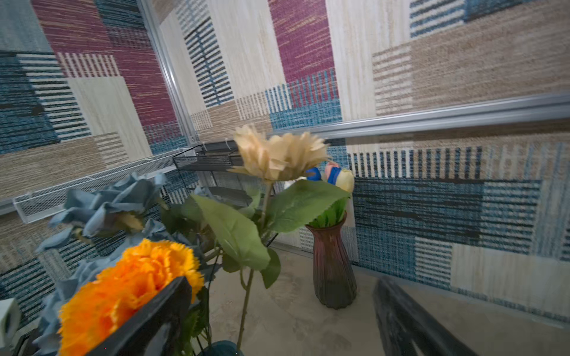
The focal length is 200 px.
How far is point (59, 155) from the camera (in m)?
0.561
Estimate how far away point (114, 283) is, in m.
0.116
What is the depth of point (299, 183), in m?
0.222
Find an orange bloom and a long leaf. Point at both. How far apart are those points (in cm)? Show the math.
Orange bloom: at (107, 300), depth ~ 10.6 cm
Long leaf: at (303, 200), depth ~ 19.9 cm
Offset in the image plane ~ 12.1 cm
Depth offset = 19.9 - 10.6 = 9.3 cm
Total distance = sqrt(offset in the image plane**2 + depth offset**2) = sqrt(12.1**2 + 9.3**2) = 15.3 cm
